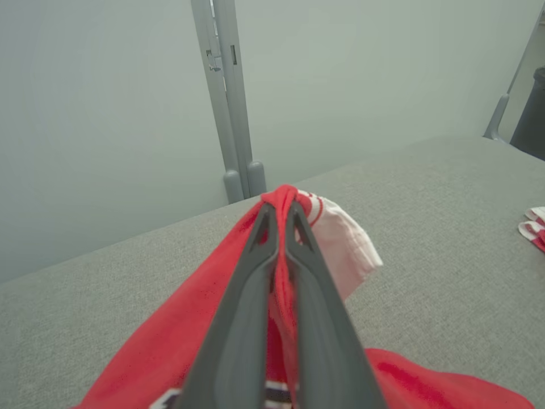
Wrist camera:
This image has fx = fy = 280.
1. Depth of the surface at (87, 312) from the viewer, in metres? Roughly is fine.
roughly 0.26 m
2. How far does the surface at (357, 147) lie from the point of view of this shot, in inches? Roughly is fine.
roughly 32 in
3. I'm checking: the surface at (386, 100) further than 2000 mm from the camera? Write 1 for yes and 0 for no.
0
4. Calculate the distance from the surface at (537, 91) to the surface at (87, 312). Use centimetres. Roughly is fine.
roughly 137 cm
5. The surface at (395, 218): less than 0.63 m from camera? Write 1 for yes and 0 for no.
1
